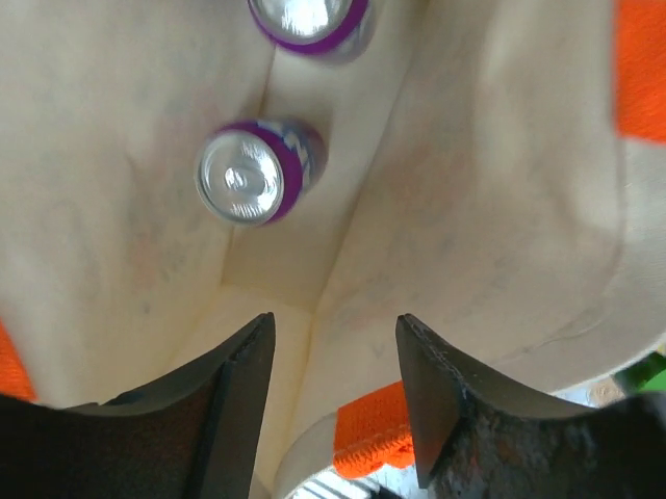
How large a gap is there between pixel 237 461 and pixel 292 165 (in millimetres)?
179

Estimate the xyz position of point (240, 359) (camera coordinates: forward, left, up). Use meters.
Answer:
(0.097, 0.023, -0.025)

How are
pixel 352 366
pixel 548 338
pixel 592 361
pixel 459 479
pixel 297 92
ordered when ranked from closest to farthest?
pixel 459 479 < pixel 592 361 < pixel 548 338 < pixel 352 366 < pixel 297 92

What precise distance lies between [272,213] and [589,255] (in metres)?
0.165

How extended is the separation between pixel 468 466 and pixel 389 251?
0.228 m

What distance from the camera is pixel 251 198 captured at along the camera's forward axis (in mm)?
242

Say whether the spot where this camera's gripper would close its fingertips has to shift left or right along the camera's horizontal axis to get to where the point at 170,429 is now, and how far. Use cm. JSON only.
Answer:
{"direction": "left", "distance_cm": 2.3}

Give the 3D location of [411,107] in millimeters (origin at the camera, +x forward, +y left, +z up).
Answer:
(312, -57, 113)

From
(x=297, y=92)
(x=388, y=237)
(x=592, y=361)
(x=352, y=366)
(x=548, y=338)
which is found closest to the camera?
(x=592, y=361)

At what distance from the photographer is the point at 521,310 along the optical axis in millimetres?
179

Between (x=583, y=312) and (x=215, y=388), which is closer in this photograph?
(x=215, y=388)

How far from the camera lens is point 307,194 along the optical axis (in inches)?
14.01

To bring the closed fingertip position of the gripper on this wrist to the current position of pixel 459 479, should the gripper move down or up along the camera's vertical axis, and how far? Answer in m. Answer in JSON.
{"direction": "down", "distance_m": 0.022}

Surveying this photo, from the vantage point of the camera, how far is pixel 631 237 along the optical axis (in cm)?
14.9

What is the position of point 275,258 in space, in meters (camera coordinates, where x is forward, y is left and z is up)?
(0.380, 0.057, -0.004)

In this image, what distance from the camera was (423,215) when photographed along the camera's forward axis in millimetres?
270

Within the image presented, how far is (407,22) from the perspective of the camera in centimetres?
29.6

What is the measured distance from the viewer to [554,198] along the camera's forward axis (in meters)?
0.180

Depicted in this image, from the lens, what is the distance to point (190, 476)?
67 mm

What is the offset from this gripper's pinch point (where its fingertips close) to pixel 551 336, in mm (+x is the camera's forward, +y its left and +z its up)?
(11, -86, -14)

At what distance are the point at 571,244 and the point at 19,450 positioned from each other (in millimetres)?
186

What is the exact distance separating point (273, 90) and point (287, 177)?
0.127 meters

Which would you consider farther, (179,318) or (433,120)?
(179,318)

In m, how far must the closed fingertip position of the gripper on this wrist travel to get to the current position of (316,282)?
0.231

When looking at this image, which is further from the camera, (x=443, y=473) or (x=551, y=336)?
(x=551, y=336)

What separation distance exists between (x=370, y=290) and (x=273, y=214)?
0.095 meters

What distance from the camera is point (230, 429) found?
0.088 m
